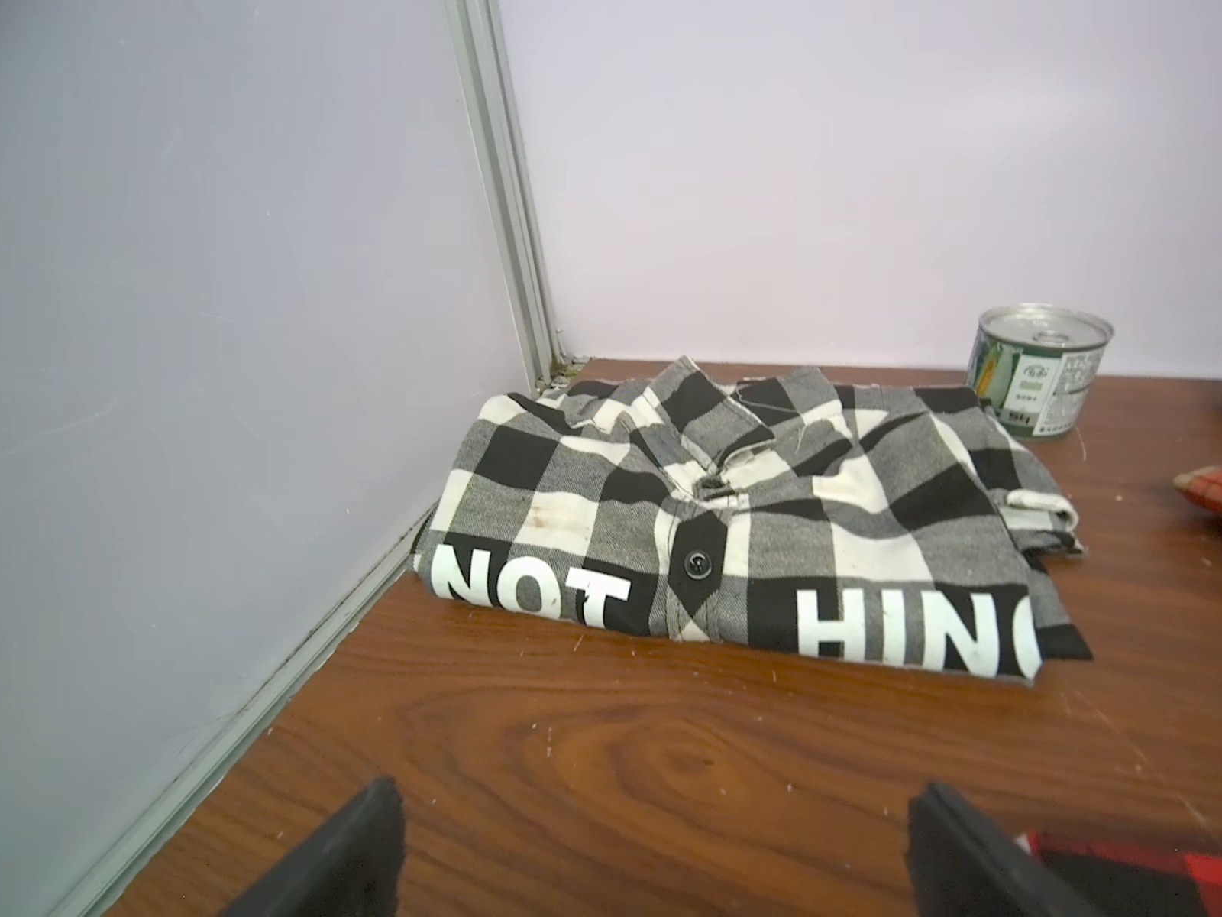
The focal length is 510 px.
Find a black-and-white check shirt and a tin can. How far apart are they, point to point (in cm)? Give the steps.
Black-and-white check shirt: at (795, 513), depth ≈ 26.0 cm
Tin can: at (1039, 345), depth ≈ 31.7 cm
Offset across the image ≈ 19.2 cm
Depth offset = 31.7 - 26.0 = 5.7 cm
Total distance = sqrt(offset across the image^2 + depth offset^2) = sqrt(19.2^2 + 5.7^2) = 20.0 cm
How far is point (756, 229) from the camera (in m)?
0.499
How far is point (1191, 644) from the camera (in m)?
0.214
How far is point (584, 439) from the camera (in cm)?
32.1
